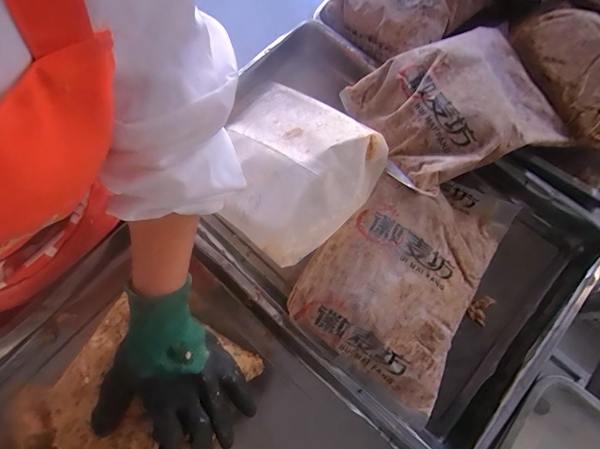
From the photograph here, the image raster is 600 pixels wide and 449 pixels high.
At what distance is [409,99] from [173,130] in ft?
1.037

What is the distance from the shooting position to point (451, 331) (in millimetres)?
422

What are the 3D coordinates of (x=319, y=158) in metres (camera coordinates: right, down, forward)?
(0.022, -0.074, 0.394)

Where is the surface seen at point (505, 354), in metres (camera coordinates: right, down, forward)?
(0.272, 0.172, 0.462)

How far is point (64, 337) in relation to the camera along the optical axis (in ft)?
1.552

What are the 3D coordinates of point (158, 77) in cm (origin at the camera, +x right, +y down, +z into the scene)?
(-9.6, -10.0, 23.7)

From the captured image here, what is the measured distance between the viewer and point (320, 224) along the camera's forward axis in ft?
1.318

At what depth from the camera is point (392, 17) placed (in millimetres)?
558

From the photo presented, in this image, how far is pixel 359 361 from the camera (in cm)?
42.0

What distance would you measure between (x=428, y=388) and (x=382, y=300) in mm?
116

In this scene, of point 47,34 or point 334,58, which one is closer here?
point 47,34

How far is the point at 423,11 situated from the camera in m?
0.563

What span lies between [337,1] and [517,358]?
61.5cm

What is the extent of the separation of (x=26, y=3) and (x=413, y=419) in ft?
1.590

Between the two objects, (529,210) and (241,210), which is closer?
(241,210)

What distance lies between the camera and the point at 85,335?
19.03 inches

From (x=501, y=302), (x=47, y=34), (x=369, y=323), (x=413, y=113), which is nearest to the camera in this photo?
(x=47, y=34)

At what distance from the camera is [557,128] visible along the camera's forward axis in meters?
0.504

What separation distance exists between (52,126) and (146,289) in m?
0.212

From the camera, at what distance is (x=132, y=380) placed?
14.04 inches

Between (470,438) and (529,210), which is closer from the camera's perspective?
(470,438)

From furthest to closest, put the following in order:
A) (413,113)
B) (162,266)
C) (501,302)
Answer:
(501,302) → (413,113) → (162,266)

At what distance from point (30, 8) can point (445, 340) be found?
18.07 inches
